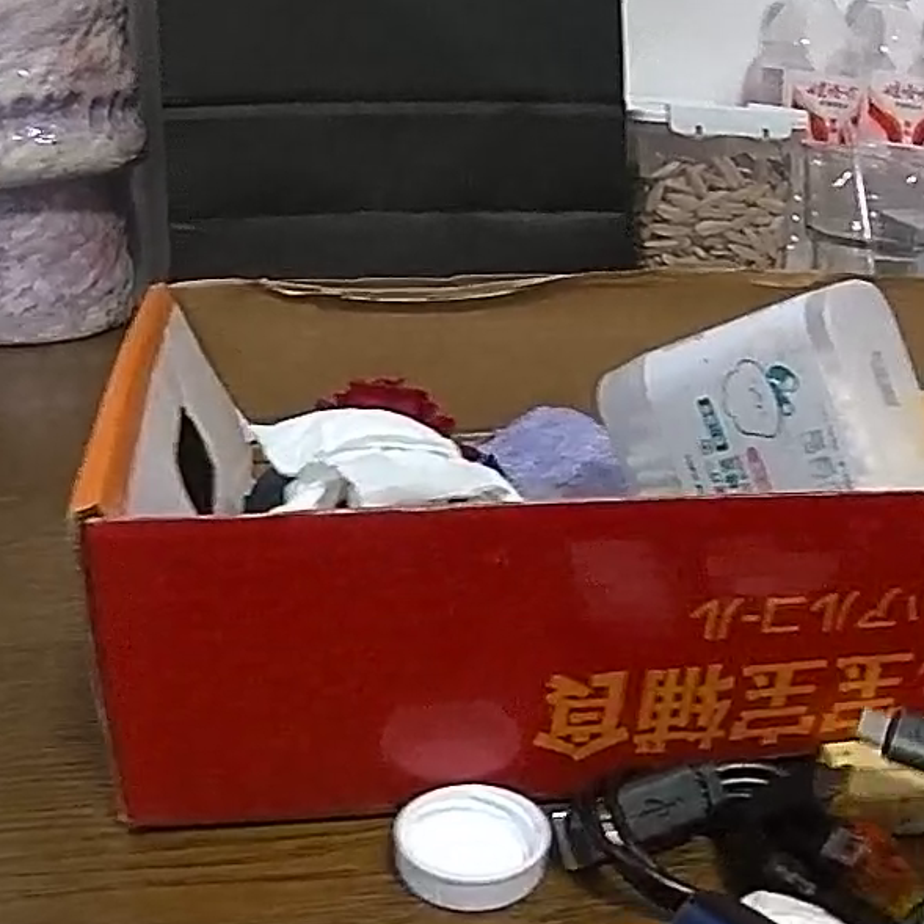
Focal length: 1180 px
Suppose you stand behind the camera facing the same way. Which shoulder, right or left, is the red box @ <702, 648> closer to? right
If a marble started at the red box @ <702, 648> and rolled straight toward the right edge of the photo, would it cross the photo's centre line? no
